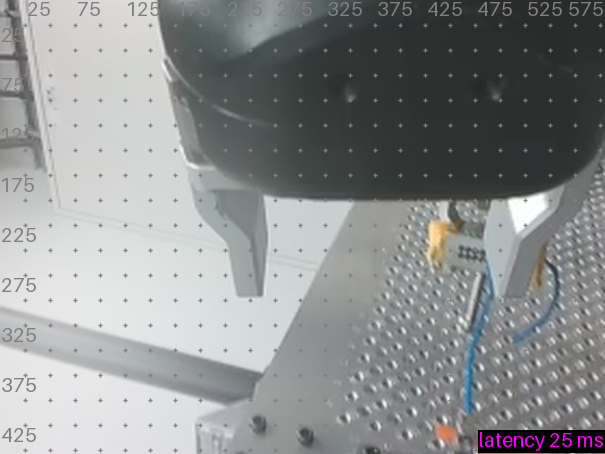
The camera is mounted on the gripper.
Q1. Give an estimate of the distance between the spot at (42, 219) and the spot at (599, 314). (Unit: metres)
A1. Looks like 1.73 m.

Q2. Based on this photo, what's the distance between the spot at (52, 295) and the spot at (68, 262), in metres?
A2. Somewhere around 0.14 m.

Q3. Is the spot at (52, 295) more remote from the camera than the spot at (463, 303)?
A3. Yes

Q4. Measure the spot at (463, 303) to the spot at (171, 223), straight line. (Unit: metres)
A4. Somewhere around 1.41 m.

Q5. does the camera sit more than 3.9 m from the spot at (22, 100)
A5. No

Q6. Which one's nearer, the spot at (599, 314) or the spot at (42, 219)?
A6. Closer: the spot at (599, 314)

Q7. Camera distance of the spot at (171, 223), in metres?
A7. Around 1.85 m.

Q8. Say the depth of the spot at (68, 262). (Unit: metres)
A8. Its depth is about 1.76 m.

